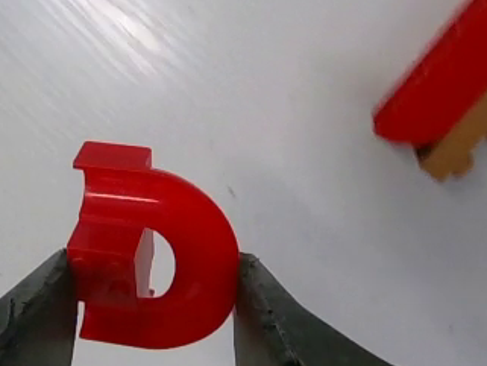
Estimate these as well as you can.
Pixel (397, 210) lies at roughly 25 centimetres from the camera.
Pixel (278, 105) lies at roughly 25 centimetres from the camera.
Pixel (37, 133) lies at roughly 27 centimetres from the camera.
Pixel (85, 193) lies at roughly 13 centimetres from the camera.
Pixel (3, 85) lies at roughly 27 centimetres from the camera.
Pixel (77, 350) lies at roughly 30 centimetres from the camera.
